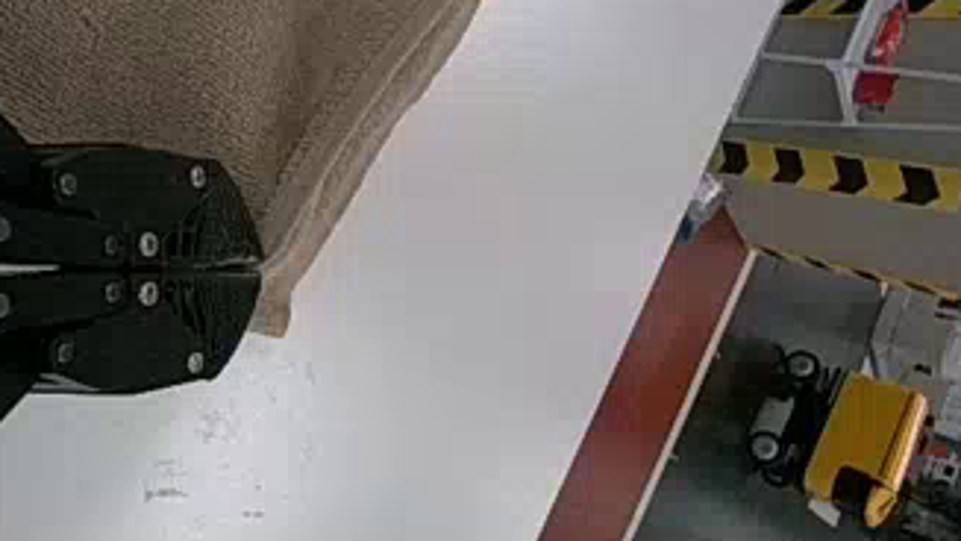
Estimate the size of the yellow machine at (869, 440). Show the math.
Physical size ≈ 68.7 cm
Edges: (846, 500), (893, 382)
Apparent size = √((893 - 846)² + (500 - 382)²) = 127 px
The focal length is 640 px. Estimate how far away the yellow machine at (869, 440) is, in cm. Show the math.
Depth = focal length · physical size / apparent size = 640 · 68.7 / 127 = 346.2 cm
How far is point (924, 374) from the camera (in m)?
6.370
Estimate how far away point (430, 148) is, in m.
0.316
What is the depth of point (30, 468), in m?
0.221
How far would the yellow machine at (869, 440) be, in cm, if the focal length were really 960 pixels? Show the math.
Depth = focal length · physical size / apparent size = 960 · 68.7 / 127 = 519.3 cm
